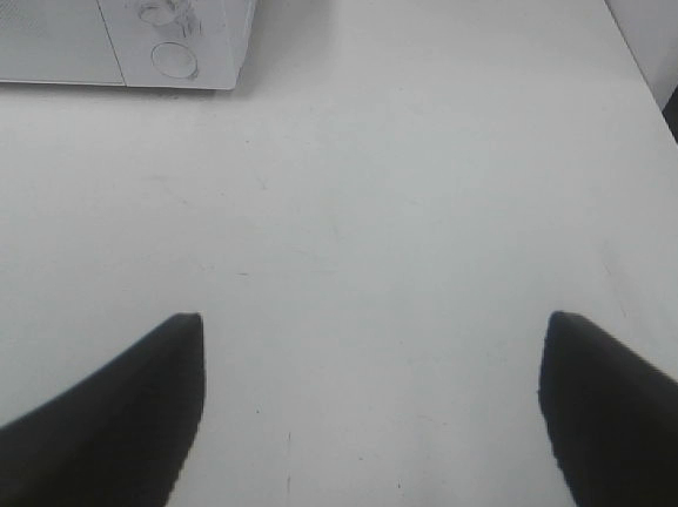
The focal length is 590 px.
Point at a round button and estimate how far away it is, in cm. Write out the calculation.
Location: (173, 58)
Edges: (152, 61), (196, 61)
Size in pixels = 196 - 152 = 44 px
True size ≈ 3.6 cm
Depth = focal length · true size / size in pixels = 590 · 3.6 / 44 = 48.3 cm
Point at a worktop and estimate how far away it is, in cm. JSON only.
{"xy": [413, 178], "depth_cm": 47.3}
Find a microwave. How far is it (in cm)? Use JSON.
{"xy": [129, 13], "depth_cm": 44.9}
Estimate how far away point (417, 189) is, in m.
0.47
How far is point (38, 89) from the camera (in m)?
0.52
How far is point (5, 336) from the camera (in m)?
0.37
